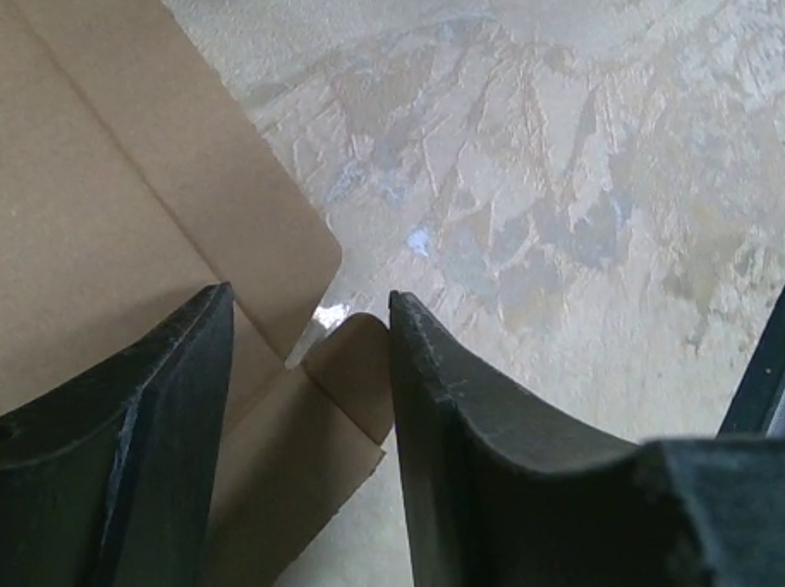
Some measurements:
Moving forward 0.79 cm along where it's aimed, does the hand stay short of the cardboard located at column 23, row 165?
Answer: Yes
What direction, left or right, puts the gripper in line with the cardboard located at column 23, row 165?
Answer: Left
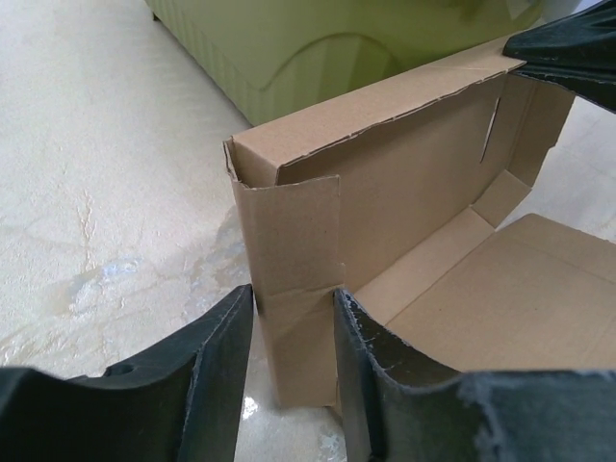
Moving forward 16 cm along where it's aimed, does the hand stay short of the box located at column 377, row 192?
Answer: No
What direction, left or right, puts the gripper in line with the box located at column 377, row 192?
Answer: Right
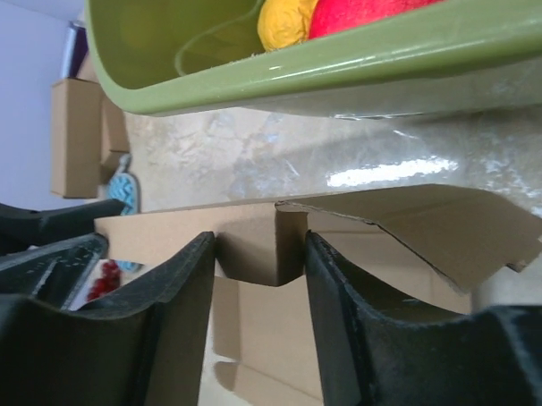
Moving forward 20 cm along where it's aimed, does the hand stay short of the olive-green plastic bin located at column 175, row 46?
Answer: No
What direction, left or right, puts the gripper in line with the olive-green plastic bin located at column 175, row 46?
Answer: Left
